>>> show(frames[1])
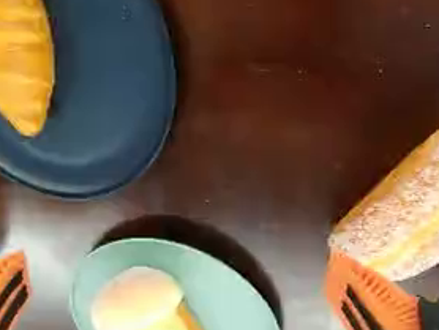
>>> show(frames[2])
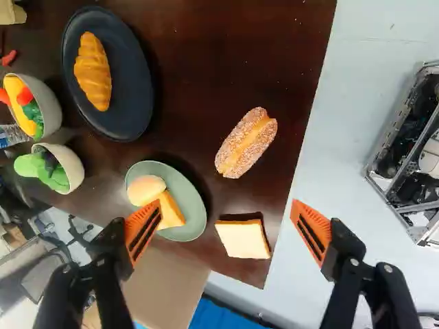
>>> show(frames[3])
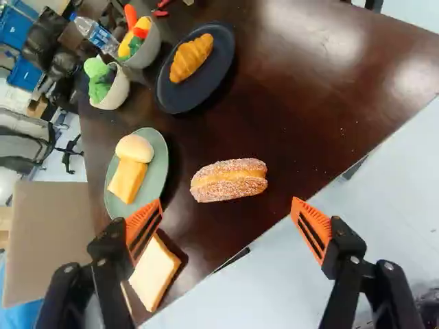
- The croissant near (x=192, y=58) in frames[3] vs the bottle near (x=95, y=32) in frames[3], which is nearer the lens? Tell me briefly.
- The croissant is nearer.
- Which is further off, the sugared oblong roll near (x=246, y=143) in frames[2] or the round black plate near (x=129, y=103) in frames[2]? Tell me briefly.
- The round black plate, I'd say.
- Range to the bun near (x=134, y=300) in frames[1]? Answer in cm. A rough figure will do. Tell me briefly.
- It's 36 cm away.
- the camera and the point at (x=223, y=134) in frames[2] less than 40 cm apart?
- yes
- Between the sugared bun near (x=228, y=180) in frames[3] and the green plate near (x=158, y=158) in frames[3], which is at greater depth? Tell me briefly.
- Probably the green plate.
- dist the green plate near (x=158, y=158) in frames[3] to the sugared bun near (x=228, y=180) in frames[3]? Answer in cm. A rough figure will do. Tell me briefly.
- Just about 24 cm.
